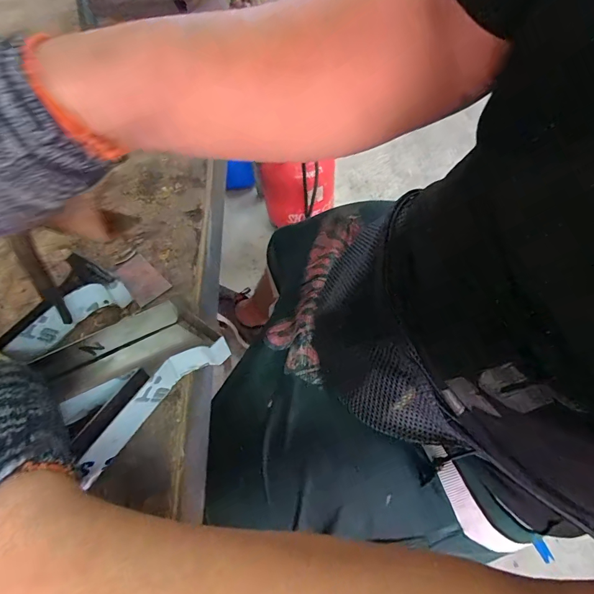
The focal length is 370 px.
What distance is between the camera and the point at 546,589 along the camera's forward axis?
159 millimetres

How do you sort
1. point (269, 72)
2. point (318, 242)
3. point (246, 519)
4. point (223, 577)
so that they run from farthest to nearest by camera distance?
point (318, 242) → point (246, 519) → point (269, 72) → point (223, 577)

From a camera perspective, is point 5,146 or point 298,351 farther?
point 298,351

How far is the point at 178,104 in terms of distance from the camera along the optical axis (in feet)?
0.54

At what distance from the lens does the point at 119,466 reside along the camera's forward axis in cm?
20.6

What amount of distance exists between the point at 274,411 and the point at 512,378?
0.23 m

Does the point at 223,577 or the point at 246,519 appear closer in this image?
the point at 223,577

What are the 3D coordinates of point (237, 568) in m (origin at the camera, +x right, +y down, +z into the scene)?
(-0.021, 0.096, 0.130)

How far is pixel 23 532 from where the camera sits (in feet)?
0.40

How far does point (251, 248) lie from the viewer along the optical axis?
1.30 meters

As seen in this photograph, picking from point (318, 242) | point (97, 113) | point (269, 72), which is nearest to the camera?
point (97, 113)

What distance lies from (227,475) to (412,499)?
15.9cm

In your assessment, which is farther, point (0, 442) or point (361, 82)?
point (361, 82)

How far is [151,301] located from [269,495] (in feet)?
0.63

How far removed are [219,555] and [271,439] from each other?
0.735ft

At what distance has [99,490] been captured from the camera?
0.644 ft

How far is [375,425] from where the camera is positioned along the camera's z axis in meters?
0.32

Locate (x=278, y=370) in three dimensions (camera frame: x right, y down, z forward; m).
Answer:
(-0.021, 0.082, 0.416)

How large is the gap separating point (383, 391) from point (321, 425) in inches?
2.84

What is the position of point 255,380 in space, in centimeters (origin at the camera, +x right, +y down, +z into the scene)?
(-4.7, 9.5, 42.2)

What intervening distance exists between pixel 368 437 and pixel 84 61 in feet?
1.06

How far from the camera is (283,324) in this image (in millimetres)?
465

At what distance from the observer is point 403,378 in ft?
0.99
